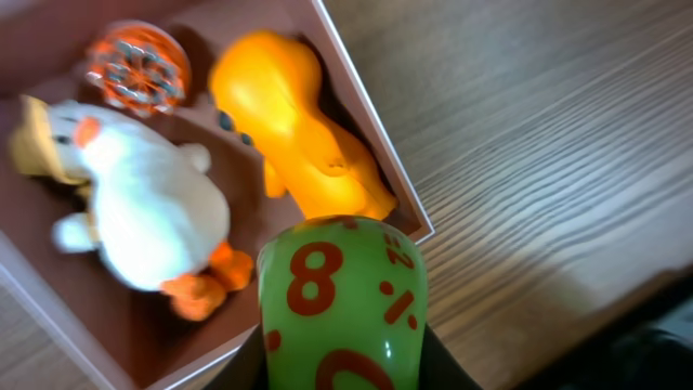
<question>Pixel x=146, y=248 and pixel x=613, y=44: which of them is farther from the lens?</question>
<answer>pixel x=613, y=44</answer>
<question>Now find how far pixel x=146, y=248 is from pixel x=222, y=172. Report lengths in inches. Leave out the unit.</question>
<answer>3.3</answer>
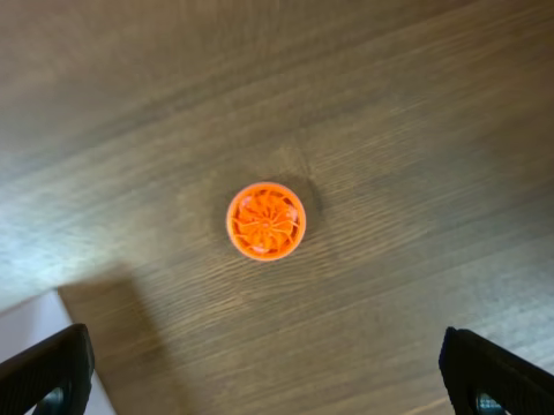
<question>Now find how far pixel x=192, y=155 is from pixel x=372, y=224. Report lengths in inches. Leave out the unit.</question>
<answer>5.5</answer>
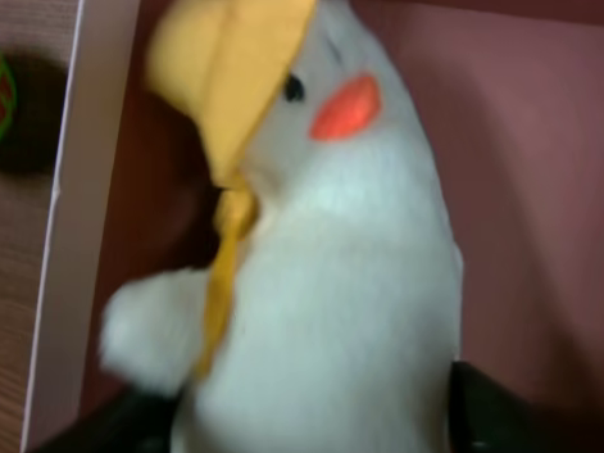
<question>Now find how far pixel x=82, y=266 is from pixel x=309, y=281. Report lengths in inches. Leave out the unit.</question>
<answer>2.0</answer>
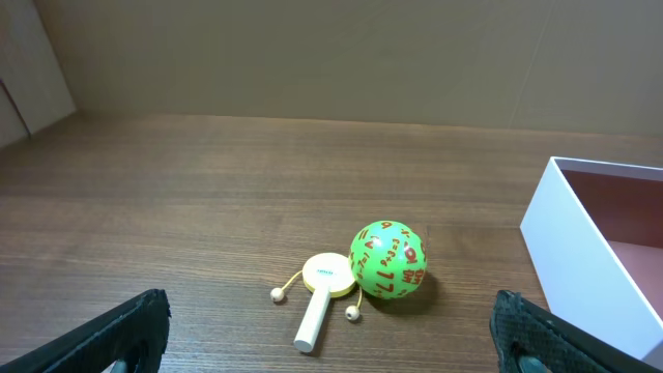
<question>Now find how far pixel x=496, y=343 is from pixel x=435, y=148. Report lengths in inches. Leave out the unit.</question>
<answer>18.6</answer>
